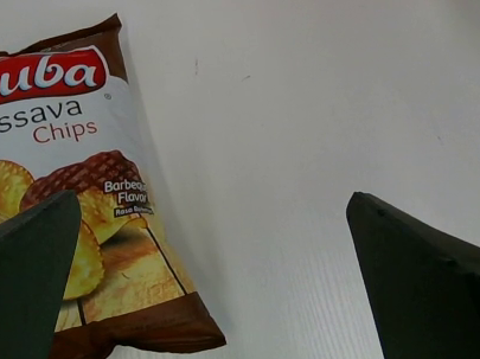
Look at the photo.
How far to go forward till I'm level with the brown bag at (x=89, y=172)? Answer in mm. About 102 mm.
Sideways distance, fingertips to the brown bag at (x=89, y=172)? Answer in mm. 87 mm to the left to line up with the brown bag at (x=89, y=172).
